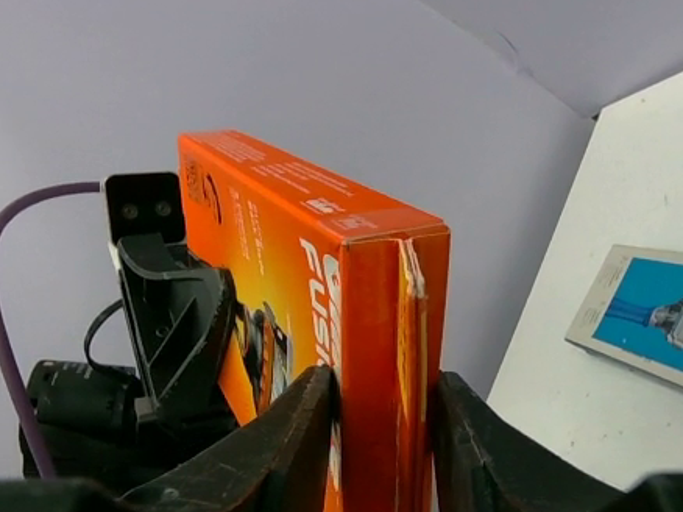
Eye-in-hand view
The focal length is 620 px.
Please report the distance between the lens and the blue pack at x=675, y=314. No need to be exact. Tell me briefly.
The camera is 50 cm from the blue pack at x=675, y=314.
What distance separates the orange pack at x=293, y=275 from the camera? No need to be exact. Tell me briefly.
The orange pack at x=293, y=275 sits about 15 cm away.
the depth at pixel x=272, y=127? No need to be exact. Tell me briefly.
That's 77 cm.
